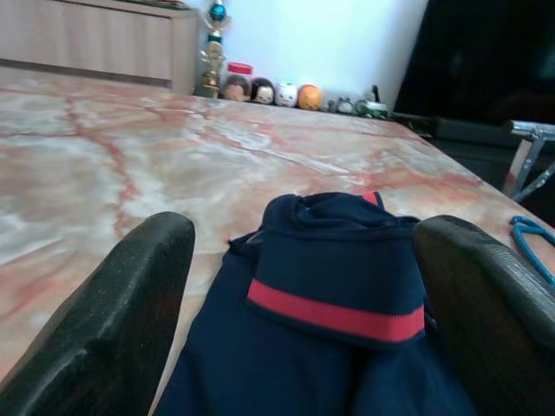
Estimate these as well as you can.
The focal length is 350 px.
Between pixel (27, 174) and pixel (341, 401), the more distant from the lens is pixel (27, 174).
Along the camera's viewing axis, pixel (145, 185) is 403mm out.
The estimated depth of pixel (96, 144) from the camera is 483mm.
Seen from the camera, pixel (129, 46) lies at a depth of 878mm.
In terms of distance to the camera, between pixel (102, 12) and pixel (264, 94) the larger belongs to pixel (264, 94).
